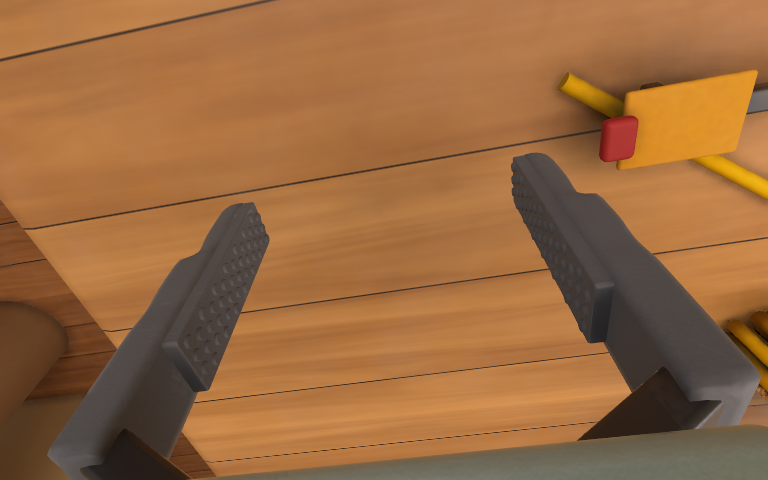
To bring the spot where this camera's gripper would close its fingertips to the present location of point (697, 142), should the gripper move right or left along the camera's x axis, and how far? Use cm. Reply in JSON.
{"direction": "right", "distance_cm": 16.2}

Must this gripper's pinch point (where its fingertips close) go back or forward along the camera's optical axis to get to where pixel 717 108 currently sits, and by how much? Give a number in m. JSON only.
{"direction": "forward", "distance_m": 0.073}

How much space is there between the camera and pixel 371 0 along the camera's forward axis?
0.211m

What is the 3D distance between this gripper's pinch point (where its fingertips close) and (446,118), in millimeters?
130

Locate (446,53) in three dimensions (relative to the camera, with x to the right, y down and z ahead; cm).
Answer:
(3.4, -10.0, 22.5)

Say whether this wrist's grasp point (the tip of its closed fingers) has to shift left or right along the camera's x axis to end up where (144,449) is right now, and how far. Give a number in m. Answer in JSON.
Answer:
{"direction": "left", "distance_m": 0.038}

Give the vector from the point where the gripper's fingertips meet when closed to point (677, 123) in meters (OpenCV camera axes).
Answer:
(0.148, -0.046, 0.077)

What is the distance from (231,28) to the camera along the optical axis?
0.219 metres

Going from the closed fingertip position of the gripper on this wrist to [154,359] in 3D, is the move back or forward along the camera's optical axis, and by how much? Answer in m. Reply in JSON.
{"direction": "back", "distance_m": 0.052}

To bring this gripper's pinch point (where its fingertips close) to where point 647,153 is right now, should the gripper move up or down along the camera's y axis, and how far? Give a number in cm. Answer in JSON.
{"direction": "up", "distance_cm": 3.3}

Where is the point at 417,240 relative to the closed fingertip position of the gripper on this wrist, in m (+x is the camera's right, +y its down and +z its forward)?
(0.023, 0.013, 0.157)

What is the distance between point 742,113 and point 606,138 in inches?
2.71

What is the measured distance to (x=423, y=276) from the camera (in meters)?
0.309

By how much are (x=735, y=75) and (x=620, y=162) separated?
60mm

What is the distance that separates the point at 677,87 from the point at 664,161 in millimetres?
39

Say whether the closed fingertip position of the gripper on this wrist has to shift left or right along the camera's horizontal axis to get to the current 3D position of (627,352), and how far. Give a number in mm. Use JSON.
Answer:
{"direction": "right", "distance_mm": 43}

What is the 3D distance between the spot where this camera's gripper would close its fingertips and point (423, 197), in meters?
0.142

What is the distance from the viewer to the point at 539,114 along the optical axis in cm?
24.3

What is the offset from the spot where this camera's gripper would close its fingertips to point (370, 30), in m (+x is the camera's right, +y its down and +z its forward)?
(-0.007, -0.097, 0.085)

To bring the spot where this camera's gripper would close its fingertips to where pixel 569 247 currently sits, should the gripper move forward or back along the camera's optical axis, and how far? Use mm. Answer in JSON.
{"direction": "back", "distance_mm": 48}
